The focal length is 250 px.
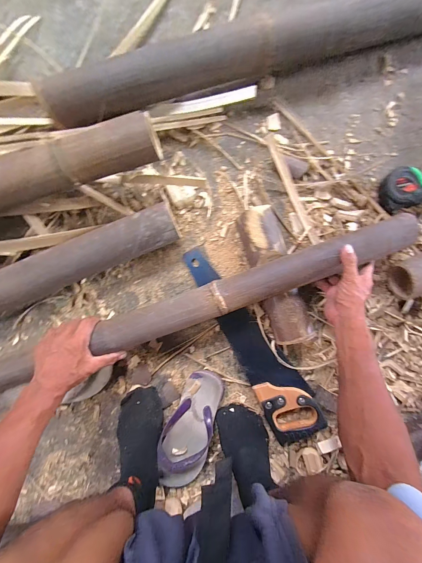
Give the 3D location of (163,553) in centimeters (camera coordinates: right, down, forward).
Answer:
(-5.1, 29.4, 24.6)

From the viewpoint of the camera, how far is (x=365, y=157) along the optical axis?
0.54m

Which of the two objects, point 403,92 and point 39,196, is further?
point 403,92

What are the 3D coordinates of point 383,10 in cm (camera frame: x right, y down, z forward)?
(30.6, -47.1, 46.7)

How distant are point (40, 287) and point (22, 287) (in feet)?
0.12

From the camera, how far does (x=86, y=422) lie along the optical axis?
0.54m

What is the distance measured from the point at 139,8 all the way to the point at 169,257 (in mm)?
535

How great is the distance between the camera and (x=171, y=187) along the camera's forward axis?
55.3cm

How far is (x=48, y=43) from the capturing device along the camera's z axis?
594mm

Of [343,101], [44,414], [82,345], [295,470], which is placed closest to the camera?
[44,414]

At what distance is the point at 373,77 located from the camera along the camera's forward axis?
54.7cm

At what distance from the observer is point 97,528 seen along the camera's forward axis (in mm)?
231

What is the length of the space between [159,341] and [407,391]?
54.8 centimetres

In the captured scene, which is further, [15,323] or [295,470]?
[15,323]

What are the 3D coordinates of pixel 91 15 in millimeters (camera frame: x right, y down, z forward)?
(-246, -551, 597)

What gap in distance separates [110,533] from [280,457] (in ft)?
1.30

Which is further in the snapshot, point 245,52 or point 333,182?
point 333,182

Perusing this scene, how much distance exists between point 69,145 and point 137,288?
269mm

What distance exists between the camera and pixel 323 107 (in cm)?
55.4

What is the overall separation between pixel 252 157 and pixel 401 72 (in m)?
0.35

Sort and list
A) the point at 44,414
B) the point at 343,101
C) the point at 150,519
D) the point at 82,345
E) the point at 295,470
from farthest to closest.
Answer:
the point at 343,101, the point at 295,470, the point at 82,345, the point at 44,414, the point at 150,519

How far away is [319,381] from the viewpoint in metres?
0.52

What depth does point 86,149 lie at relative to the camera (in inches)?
16.72
